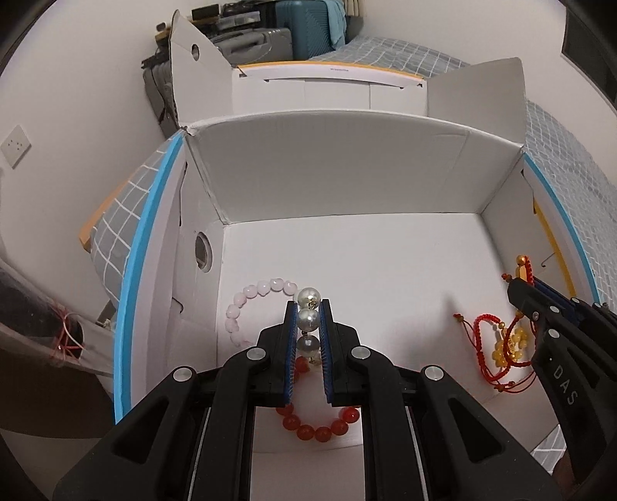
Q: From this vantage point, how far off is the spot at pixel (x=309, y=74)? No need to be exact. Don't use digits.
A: thirty centimetres
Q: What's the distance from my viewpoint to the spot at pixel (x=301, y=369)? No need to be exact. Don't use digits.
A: seventeen centimetres
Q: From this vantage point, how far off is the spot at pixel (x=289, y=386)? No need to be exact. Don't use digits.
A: six centimetres
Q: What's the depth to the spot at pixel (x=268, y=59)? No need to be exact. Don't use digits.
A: fifty-four centimetres
